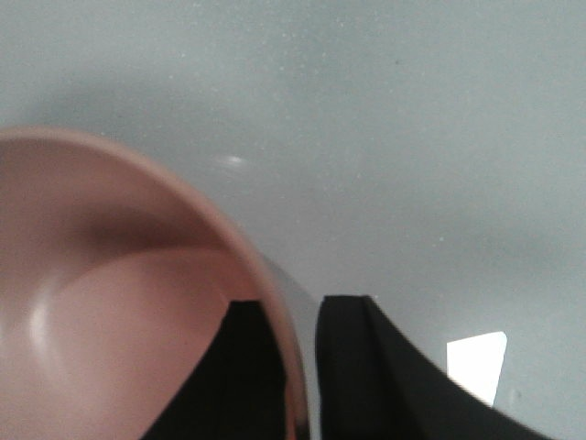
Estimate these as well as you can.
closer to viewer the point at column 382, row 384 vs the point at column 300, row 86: the point at column 382, row 384
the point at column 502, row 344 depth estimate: 5.8 inches
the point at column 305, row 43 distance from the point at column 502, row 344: 4.7 inches
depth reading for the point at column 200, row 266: 6.0 inches
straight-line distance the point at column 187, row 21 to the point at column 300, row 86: 1.9 inches
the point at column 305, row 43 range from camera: 6.1 inches
